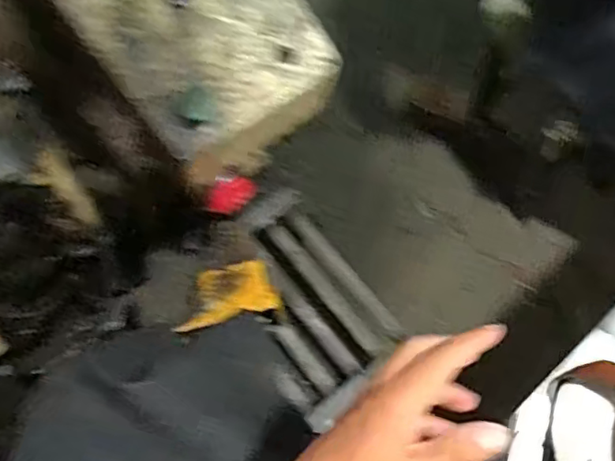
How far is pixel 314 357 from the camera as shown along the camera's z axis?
1.168m

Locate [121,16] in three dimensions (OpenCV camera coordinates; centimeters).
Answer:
(-19.6, -22.8, 76.8)

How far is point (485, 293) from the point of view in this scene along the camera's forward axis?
150.2cm

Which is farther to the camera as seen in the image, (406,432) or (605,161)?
(605,161)

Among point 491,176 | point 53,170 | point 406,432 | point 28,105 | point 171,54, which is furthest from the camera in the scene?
point 491,176

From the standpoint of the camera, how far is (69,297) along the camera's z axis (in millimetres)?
1232

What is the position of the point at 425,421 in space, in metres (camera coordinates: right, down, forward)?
(0.073, 0.118, 0.357)

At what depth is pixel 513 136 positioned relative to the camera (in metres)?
1.388

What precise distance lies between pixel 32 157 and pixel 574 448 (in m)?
0.880

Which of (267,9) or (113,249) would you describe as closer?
(267,9)

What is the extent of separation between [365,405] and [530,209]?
1.213 metres

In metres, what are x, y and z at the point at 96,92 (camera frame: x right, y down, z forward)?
(-0.332, -0.213, 1.121)

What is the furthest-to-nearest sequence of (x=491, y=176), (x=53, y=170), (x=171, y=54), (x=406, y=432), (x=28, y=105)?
(x=491, y=176) → (x=53, y=170) → (x=28, y=105) → (x=171, y=54) → (x=406, y=432)

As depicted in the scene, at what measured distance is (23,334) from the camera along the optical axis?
117.8 centimetres

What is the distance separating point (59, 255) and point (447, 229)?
0.913 metres

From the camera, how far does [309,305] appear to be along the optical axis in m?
1.197

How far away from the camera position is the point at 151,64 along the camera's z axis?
0.799 m

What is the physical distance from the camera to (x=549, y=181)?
4.516 feet

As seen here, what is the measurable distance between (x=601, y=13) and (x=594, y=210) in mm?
407

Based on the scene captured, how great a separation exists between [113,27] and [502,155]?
3.123 ft

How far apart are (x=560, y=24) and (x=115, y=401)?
108.1 centimetres

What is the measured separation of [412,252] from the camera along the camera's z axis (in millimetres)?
1651
